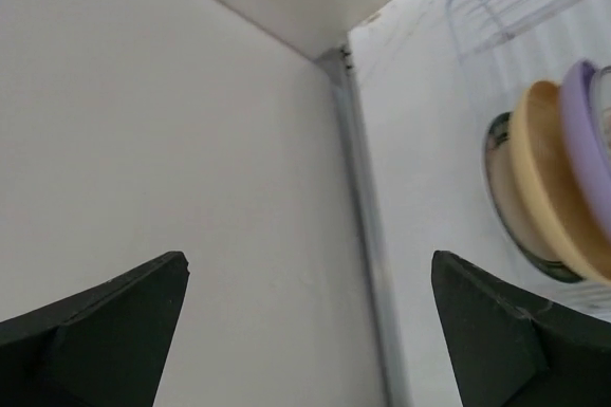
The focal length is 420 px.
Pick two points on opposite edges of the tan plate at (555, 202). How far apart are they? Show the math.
Physical span ≈ 16.0 cm
Edges: (522, 98), (598, 281)
Span in the image = sqrt((598 - 522)^2 + (281 - 98)^2) = 198 px
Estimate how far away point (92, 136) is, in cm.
43.6
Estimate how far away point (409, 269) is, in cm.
60.6
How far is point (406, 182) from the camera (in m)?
0.628
